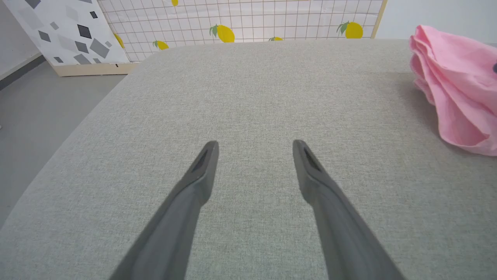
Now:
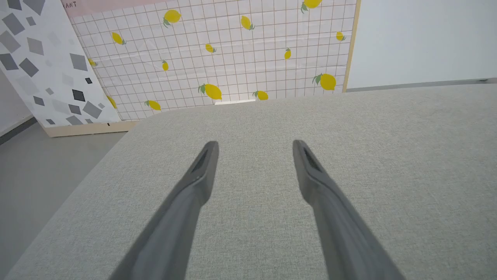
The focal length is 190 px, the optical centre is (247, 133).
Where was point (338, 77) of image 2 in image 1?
[366, 28]
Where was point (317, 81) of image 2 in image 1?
[342, 31]
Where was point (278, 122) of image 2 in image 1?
[298, 61]
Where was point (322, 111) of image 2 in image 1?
[348, 53]
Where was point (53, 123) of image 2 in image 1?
[61, 61]
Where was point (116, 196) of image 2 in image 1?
[127, 122]
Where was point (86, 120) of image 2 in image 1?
[94, 60]
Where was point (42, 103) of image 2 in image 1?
[48, 39]
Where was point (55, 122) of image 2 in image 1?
[63, 60]
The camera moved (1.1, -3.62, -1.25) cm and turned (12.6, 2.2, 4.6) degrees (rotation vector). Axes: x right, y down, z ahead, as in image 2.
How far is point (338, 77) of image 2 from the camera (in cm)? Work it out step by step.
Same point in image 1: (366, 28)
Lens distortion: small
Without the rotation = (366, 28) rotated by (-12.6, -2.2, -4.6) degrees = (340, 71)
Disparity in y = 71 - 77 = -6 px, too small to triangulate
Estimated depth ≈ 95.4 cm
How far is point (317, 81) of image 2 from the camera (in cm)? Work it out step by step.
Same point in image 1: (342, 31)
Lens distortion: small
Without the rotation = (342, 31) rotated by (-12.6, -2.2, -4.6) degrees = (319, 75)
Disparity in y = 75 - 81 = -6 px, too small to triangulate
Estimated depth ≈ 96.6 cm
